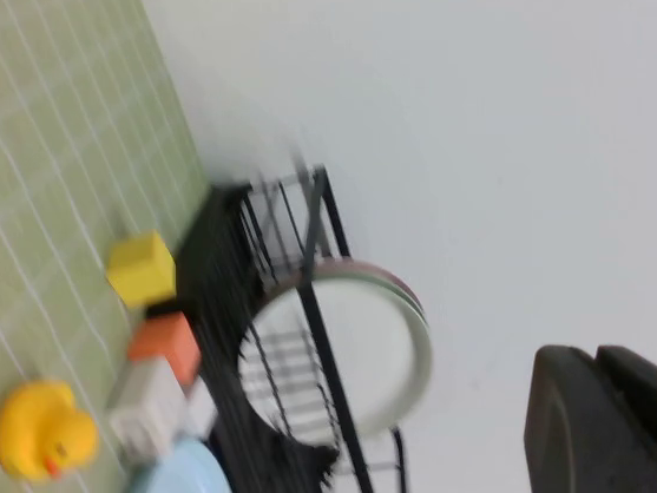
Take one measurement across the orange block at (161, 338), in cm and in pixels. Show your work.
Physical size ~ 4.8 cm
Opposite edges: (141, 329), (199, 357)
Size in pixels = sqrt((199 - 141)**2 + (357 - 329)**2) = 64 px
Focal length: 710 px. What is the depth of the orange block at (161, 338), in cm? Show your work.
Distance from the camera = focal length * physical size / size in pixels = 710 * 4.8 / 64 = 53.2 cm
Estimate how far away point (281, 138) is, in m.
0.804
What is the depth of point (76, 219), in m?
0.472
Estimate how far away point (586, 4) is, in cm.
74.4
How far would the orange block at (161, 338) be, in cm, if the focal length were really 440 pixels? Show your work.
Distance from the camera = focal length * physical size / size in pixels = 440 * 4.8 / 64 = 33.0 cm
